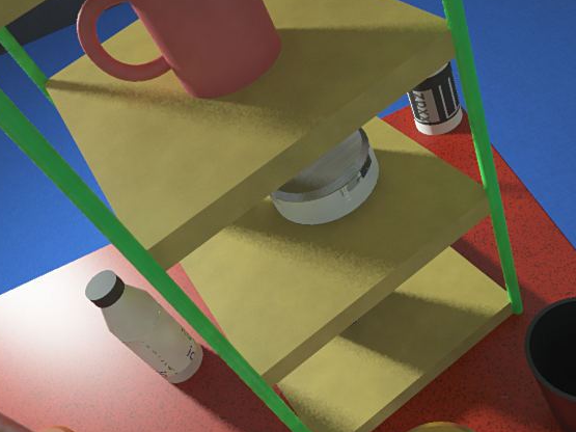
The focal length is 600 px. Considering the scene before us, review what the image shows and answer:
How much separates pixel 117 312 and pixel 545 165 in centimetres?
156.2

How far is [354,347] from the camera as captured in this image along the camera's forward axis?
519 millimetres

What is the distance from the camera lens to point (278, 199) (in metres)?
0.43

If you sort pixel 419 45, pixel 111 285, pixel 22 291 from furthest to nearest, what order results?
1. pixel 22 291
2. pixel 111 285
3. pixel 419 45

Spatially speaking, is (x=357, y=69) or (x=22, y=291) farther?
(x=22, y=291)

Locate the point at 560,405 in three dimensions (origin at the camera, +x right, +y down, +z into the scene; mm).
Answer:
(170, 118, 371)

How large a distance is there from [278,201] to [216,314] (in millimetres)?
91

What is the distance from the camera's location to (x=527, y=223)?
1.814ft

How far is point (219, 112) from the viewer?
0.34 m

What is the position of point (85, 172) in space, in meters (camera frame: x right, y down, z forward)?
(-0.906, -0.193, 2.710)

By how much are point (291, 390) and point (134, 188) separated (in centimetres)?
26.8

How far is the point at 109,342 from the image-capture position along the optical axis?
660 mm

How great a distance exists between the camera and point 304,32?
1.182 ft

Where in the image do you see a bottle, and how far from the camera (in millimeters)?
[144, 327], 528 millimeters

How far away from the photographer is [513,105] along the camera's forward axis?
6.468ft

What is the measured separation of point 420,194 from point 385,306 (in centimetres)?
14.7

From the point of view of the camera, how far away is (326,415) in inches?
19.25

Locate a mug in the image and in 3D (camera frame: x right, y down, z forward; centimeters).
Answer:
[188,23], at (-5.2, -10.1, 31.4)
